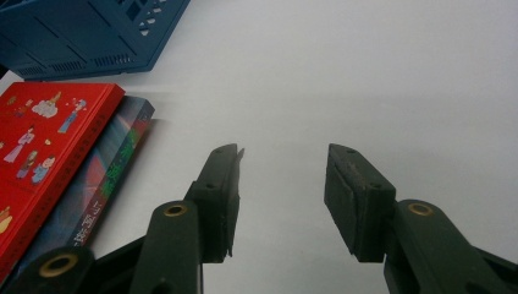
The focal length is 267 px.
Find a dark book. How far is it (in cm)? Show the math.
Pixel: (115, 165)
Opposite edges: (71, 182), (105, 204)
Size in pixels = √((105 - 71)² + (204 - 182)²) = 40 px
True size ≈ 3.0 cm
Distance from the camera = focal length × true size / size in pixels = 267 × 3.0 / 40 = 20.0 cm
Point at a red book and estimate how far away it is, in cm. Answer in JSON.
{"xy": [43, 140], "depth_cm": 21.3}
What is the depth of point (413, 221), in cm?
6.4
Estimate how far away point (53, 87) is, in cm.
25.2
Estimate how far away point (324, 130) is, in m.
0.185
